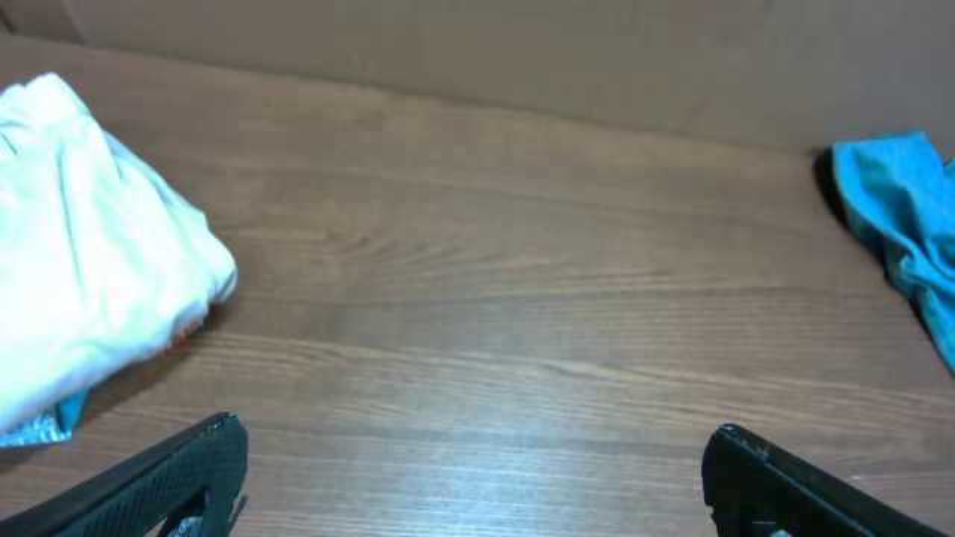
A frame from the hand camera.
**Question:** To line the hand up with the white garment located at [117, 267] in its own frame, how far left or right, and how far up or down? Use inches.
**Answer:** 9.7 inches to the left, 2.7 inches down

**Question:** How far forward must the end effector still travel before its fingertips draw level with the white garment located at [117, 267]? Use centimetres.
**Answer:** 22.1 centimetres

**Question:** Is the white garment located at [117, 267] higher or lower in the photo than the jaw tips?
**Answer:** higher

